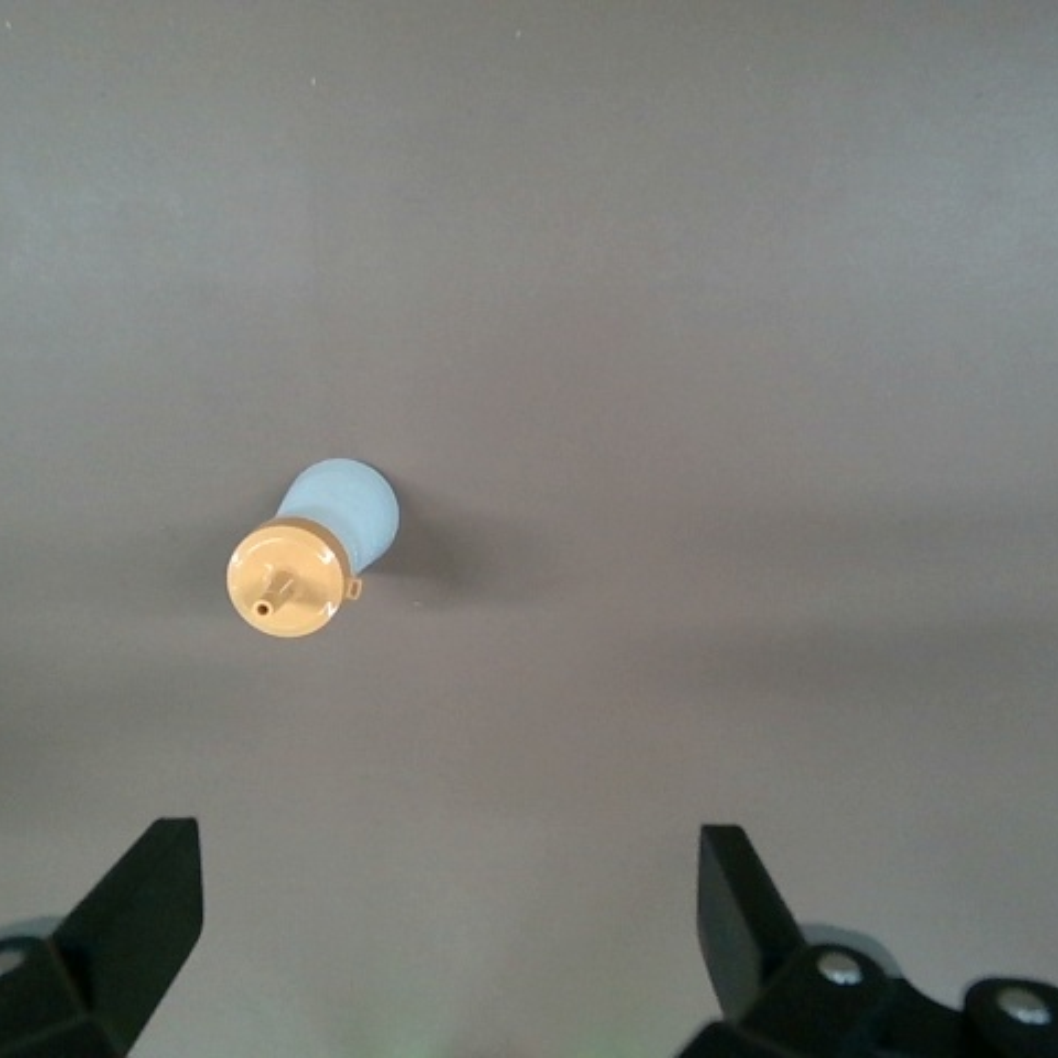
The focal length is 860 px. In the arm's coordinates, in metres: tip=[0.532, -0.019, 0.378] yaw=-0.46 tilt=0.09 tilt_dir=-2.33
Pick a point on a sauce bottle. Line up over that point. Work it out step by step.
Sauce bottle: at (316, 556)
Where the gripper would land: (505, 506)
Error right in the picture ≈ -0.080 m
Error up in the picture ≈ 0.005 m (measured in the arm's xy plane; from this camera angle, the point appears below the landing spot)
Picture right, in the arm's axes = (cos(yaw), sin(yaw)) = (cos(-0.46), sin(-0.46)) = (0.896, -0.444)
Picture up, in the arm's axes = (-sin(yaw), cos(yaw)) = (0.444, 0.896)
Move = error right · picture right + error up · picture up = -0.080 · (0.896, -0.444) + 0.005 · (0.444, 0.896) = (-0.069, 0.040) m
Goal = tip + move = (0.532, -0.019) + (-0.069, 0.040) = (0.463, 0.021) m
Length of the move = √((-0.069)² + 0.040²) = 0.080 m
Already lined up (within 0.02 m)? 0.080 ≥ 0.02, so no
